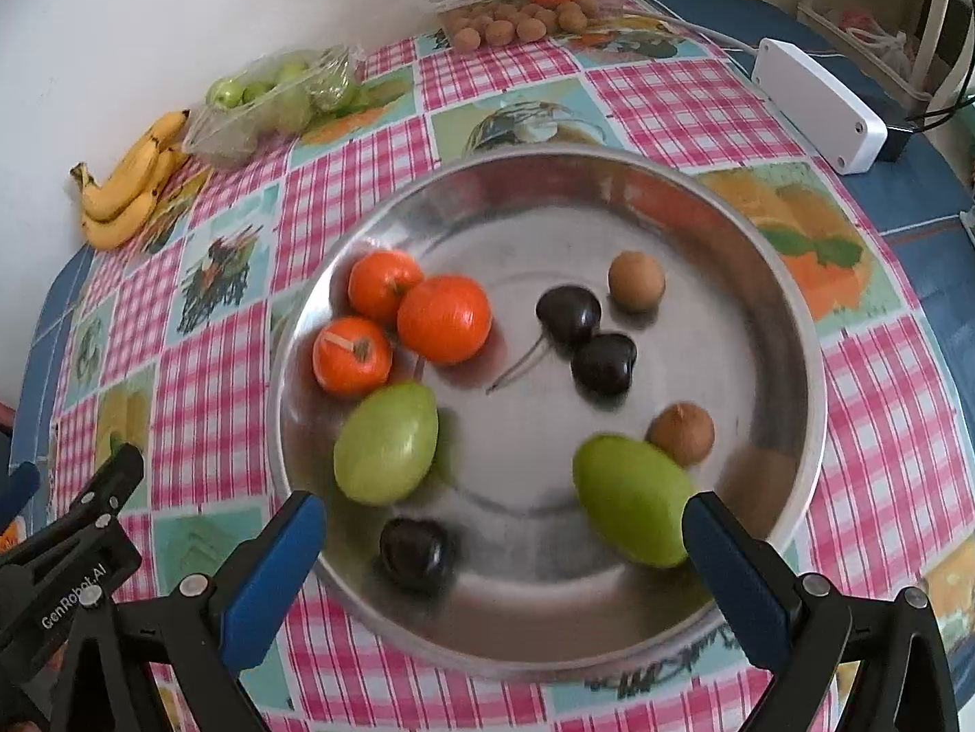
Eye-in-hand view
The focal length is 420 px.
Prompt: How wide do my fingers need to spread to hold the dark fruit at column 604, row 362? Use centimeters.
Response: I'd say 2.4 centimeters.

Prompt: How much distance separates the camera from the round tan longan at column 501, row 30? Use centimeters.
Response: 28.7 centimeters from the camera.

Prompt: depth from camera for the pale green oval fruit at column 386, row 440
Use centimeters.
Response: About 15.6 centimeters from the camera.

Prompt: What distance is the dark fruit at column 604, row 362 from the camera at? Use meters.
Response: Roughly 0.162 meters from the viewpoint.

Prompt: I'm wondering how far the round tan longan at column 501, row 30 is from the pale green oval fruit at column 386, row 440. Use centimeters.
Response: Around 36.2 centimeters.

